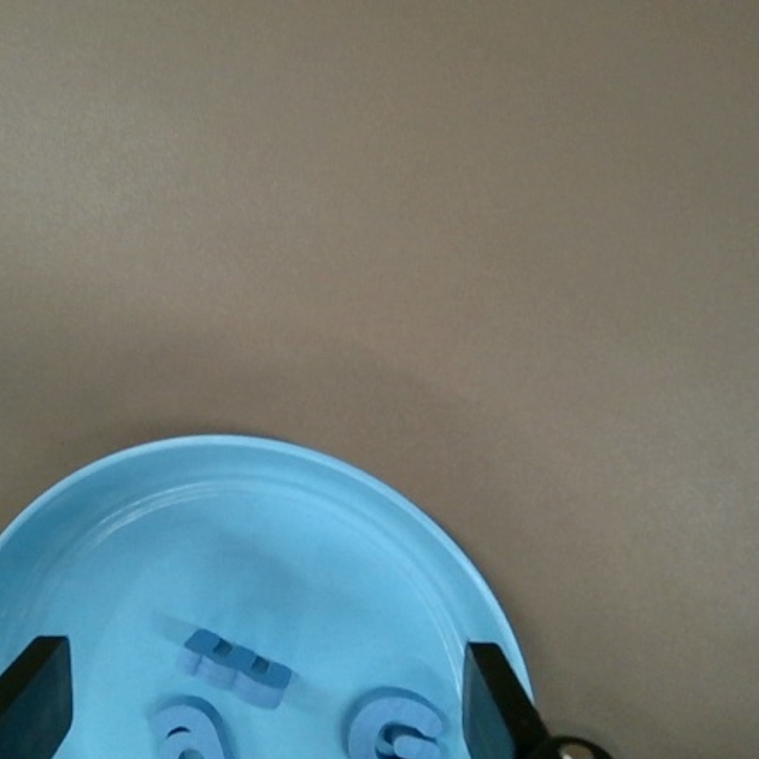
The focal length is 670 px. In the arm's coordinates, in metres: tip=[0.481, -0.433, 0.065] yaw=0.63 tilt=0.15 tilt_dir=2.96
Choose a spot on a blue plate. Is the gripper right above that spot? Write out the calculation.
Blue plate: pixel (264, 544)
Where the gripper would land: (301, 605)
Error right in the picture ≈ -0.012 m
Error up in the picture ≈ 0.021 m
Picture right, in the arm's axes = (cos(yaw), sin(yaw)) = (cos(0.63), sin(0.63)) = (0.808, 0.589)
Picture up, in the arm's axes = (-sin(yaw), cos(yaw)) = (-0.589, 0.808)
Move = error right × picture right + error up × picture up = -0.012 × (0.808, 0.589) + 0.021 × (-0.589, 0.808) = (-0.022, 0.010) m
New position = tip + move = (0.481, -0.433) + (-0.022, 0.010) = (0.459, -0.423) m
Distance to move = √((-0.022)² + 0.010²) = 0.024 m
Lined up (within 0.02 m)? 0.024 ≥ 0.02, so no
